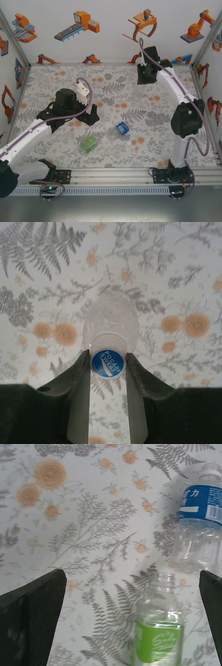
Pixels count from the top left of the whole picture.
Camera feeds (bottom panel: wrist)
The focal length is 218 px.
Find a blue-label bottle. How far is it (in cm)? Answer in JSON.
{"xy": [202, 507], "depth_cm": 27.4}
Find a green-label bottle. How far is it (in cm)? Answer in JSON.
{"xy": [159, 643], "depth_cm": 25.0}
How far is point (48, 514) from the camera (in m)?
0.294
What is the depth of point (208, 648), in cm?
32.2
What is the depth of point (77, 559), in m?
0.297
